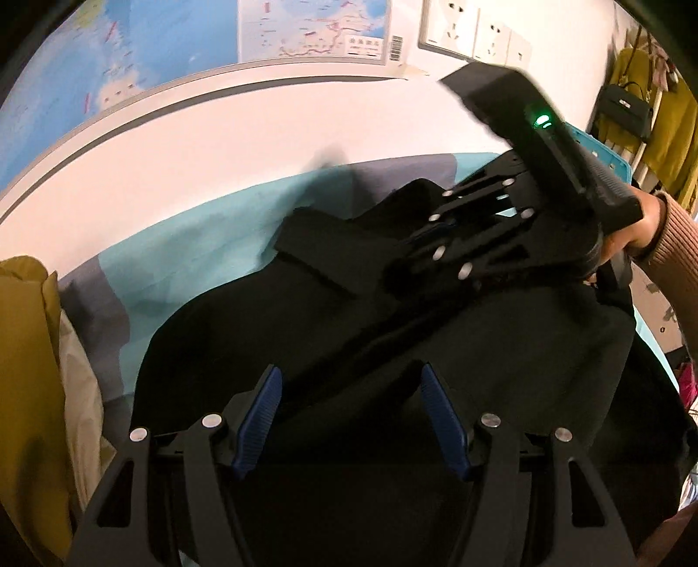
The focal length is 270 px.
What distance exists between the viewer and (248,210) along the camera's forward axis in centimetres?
21.2

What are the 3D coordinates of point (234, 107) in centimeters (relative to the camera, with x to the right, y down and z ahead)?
(-8.7, -14.6, 15.1)

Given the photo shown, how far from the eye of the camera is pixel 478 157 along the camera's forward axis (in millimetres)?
338

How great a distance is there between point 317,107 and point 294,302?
170 mm

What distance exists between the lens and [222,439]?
68 mm

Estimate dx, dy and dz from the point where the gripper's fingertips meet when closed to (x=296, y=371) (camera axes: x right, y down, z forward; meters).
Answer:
(-0.028, 0.005, 0.009)

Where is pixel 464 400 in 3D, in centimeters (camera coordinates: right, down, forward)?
(4.1, 3.6, 8.4)

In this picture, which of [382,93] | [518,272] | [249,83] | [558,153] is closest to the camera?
[558,153]

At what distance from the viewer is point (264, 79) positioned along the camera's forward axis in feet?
0.475

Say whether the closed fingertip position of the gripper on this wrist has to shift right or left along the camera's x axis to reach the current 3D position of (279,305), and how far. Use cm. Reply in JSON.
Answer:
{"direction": "left", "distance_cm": 4.6}

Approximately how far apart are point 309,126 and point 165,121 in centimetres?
12.4

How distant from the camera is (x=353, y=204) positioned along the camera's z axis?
10.60 inches

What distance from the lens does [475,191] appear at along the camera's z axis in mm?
177

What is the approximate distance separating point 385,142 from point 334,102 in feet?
0.266

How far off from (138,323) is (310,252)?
163 mm

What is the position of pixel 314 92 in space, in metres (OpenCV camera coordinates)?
(-0.030, -0.174, 0.176)

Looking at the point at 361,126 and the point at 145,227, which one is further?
the point at 361,126

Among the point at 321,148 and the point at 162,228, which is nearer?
the point at 162,228

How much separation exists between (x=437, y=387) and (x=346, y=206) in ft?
0.712

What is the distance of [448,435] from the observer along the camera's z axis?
7.8cm

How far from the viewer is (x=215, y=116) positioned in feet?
0.487

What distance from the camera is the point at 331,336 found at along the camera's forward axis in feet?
0.504

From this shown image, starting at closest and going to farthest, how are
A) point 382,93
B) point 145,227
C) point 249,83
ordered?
point 249,83 → point 145,227 → point 382,93

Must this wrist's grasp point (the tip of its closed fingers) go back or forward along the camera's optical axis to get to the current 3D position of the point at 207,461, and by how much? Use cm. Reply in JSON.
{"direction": "back", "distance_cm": 7.6}

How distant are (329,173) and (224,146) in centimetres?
10.6

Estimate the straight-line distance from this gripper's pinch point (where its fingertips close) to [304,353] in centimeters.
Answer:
3.1
